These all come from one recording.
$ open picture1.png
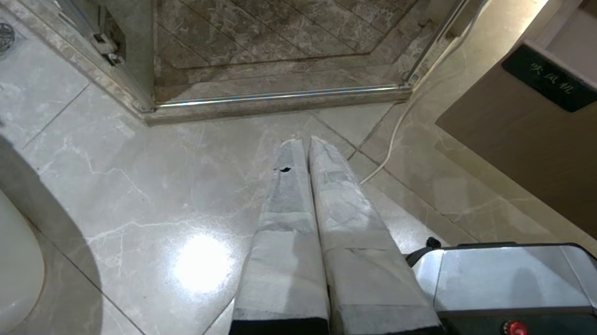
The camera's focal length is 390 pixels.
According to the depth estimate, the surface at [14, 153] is 86.5 cm from the camera.
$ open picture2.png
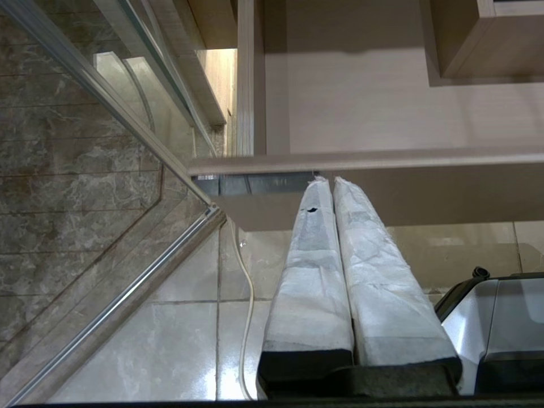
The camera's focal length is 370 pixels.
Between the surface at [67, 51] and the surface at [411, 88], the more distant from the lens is the surface at [411, 88].
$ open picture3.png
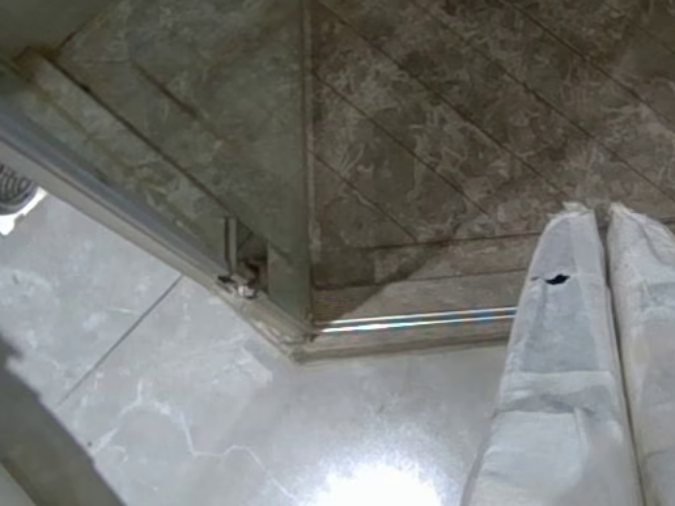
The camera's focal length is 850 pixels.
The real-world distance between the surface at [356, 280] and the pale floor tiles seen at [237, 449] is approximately 24.6 cm.
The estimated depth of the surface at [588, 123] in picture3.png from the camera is 106.1 cm.
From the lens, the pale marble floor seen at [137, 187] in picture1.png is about 86.3 cm away.
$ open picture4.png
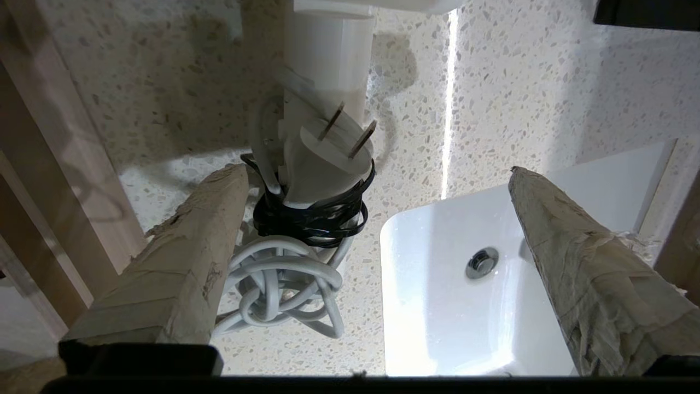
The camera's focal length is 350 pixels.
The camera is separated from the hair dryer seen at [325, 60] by 14.0 cm.
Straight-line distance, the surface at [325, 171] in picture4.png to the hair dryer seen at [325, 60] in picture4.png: 4.3 cm.
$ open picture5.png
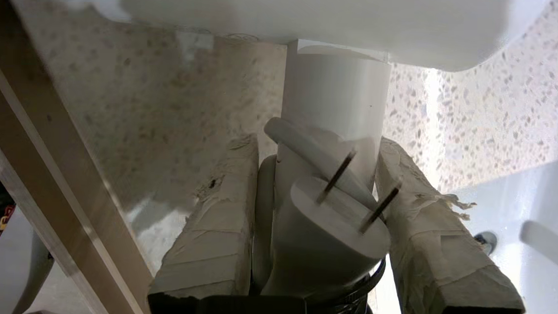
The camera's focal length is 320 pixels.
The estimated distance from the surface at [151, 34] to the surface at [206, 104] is 3.8 cm.
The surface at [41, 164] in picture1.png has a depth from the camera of 86.3 cm.
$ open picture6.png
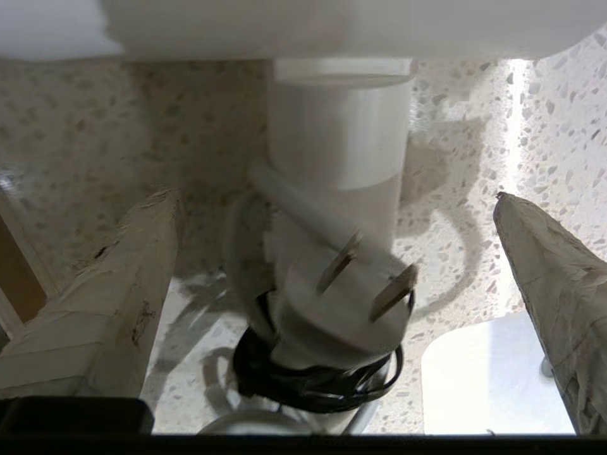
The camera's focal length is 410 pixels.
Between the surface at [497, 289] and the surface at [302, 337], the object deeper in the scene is the surface at [497, 289].
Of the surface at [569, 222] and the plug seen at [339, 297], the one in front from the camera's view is the plug seen at [339, 297].
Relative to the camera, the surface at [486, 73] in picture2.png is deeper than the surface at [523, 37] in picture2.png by 8.0 cm.
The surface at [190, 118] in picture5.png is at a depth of 16.1 cm.
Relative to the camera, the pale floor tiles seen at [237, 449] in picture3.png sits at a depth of 106.9 cm.
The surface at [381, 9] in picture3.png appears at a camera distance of 117.3 cm.
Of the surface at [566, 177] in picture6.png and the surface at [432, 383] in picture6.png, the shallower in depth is the surface at [566, 177] in picture6.png.
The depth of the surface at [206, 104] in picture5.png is 16.0 cm.
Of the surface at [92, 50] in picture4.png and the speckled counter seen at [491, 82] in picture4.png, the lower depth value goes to the surface at [92, 50] in picture4.png.
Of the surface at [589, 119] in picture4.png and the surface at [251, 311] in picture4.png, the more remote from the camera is the surface at [589, 119] in picture4.png.
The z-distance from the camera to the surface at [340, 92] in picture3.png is 115.2 cm.
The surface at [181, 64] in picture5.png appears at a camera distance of 15.0 cm.
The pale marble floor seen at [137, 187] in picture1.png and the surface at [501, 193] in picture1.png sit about 81.3 cm from each other.
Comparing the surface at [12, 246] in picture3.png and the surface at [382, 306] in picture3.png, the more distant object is the surface at [12, 246] in picture3.png.
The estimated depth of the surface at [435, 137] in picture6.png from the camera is 14.8 cm.
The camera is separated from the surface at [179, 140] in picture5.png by 16.4 cm.
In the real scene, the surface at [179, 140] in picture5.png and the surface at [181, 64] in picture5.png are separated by 3.7 cm, point to point.
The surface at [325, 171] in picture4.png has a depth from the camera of 14.3 cm.
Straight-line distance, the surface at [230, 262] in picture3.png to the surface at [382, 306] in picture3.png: 31.5 cm.
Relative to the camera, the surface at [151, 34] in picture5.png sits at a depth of 14.4 cm.
